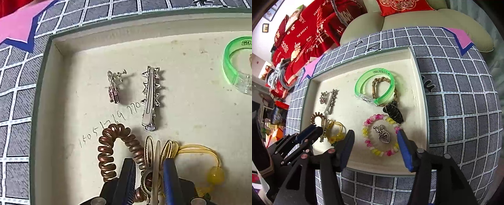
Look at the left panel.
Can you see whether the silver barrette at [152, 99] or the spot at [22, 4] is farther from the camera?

the spot at [22, 4]

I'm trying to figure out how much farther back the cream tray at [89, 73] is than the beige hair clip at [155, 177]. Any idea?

0.068 m

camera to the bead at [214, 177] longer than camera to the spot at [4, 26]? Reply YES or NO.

NO

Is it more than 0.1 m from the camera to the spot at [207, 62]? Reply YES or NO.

YES

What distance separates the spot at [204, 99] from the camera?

0.167 m

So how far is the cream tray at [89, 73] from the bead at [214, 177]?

0.152 m

